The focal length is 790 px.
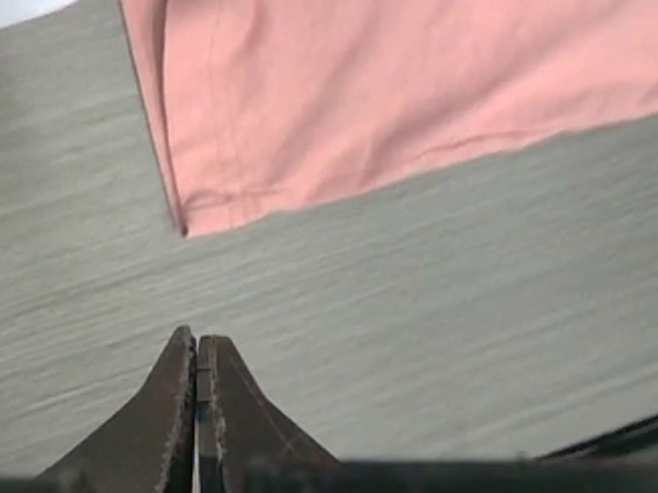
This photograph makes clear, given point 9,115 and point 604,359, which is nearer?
point 9,115

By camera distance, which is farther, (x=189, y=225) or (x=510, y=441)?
(x=510, y=441)

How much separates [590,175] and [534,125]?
0.04 metres

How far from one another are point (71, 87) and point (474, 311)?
207 millimetres

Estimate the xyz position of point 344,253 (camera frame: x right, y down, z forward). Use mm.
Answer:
(5, 3, 340)

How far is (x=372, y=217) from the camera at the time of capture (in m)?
0.34

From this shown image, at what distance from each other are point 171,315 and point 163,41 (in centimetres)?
11.1

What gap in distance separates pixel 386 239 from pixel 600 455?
0.617ft

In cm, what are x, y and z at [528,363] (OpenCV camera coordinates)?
(9.5, 5.7, 39.8)

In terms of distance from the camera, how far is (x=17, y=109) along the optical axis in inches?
10.70

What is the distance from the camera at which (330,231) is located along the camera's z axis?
1.098 feet

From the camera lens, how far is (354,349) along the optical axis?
1.178 feet

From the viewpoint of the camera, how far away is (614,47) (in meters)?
0.35

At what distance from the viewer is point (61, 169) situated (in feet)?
0.93

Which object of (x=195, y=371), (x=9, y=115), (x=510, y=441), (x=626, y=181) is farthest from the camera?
(x=510, y=441)

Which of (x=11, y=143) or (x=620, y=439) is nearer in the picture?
(x=11, y=143)

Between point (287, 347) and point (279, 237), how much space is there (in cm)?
5.2

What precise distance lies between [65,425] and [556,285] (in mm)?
234

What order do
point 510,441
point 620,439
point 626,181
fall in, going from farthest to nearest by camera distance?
point 620,439 > point 510,441 > point 626,181

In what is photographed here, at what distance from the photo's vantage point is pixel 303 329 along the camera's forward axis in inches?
13.61

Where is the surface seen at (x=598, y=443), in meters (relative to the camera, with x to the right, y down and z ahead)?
(0.140, 0.104, 0.434)

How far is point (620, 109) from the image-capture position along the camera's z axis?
360 millimetres

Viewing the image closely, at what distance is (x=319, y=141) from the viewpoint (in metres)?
0.31
